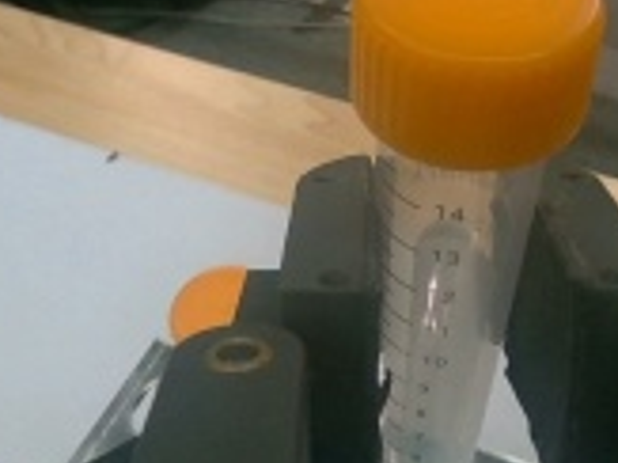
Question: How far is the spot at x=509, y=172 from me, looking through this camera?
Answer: That's 6.4 centimeters.

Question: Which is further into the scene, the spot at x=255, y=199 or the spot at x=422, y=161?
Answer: The spot at x=255, y=199, it's more distant.

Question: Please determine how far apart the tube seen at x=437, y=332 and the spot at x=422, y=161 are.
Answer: Looks like 2.5 centimeters.

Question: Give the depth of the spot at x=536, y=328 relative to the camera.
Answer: 8.2 centimeters or so.

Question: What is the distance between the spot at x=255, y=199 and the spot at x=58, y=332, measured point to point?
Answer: The distance is about 9.7 centimeters.

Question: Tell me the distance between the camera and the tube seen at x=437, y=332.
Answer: Close to 8.2 centimeters.

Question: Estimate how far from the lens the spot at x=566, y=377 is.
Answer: The camera is 7.5 centimeters from the spot at x=566, y=377.

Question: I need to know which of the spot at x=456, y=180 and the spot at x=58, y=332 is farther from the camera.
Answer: Probably the spot at x=58, y=332.

